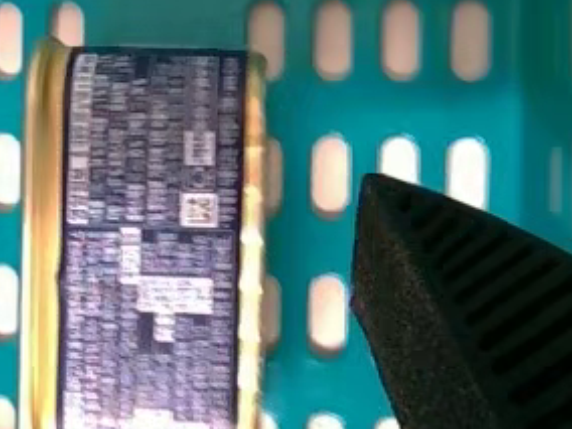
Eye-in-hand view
<question>What's the distance to the can seen at (152, 256) from the camera position?</question>
<answer>16 centimetres</answer>
<question>Compare the depth of the surface at (530, 291) and the surface at (131, 69); which is closer to the camera?</question>
<answer>the surface at (530, 291)</answer>
<question>Compute the depth of the surface at (260, 242) in camera coordinates.</question>
<answer>17 centimetres</answer>
<question>how much deeper in the frame is the surface at (198, 327) than the surface at (480, 357)</question>
<answer>7 centimetres</answer>
<question>Could you tell me how far apart the can seen at (152, 256) and the surface at (198, 327) really are?</question>
<answer>2 centimetres</answer>
<question>What's the range from the camera to the surface at (91, 97)?</question>
<answer>16 centimetres</answer>
<question>how far between the surface at (480, 357) and the surface at (131, 69)</question>
<answer>10 centimetres</answer>
<question>the depth at the surface at (530, 11)?</question>
<answer>21 centimetres</answer>
